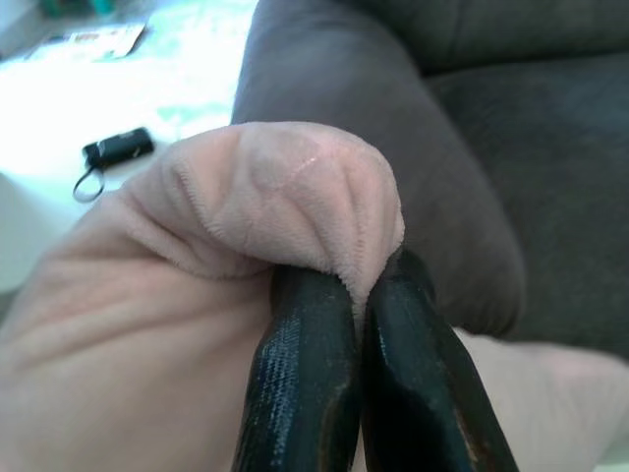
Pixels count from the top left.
How much greater is the camera distance to the surface at (572, 399) than to the surface at (236, 181)?
Options: 6 in | 28 in | 13 in | 3 in
6 in
In terms of depth, which comes first from the camera: the surface at (334, 334) or the surface at (81, 361)?
Options: the surface at (334, 334) | the surface at (81, 361)
the surface at (334, 334)
Quick one: depth of the surface at (298, 155)?
Options: 2 in | 3 in | 6 in | 1 in
3 in
delta depth the surface at (600, 393) vs the surface at (387, 218)?
Options: 13 in | 7 in | 2 in | 4 in
7 in
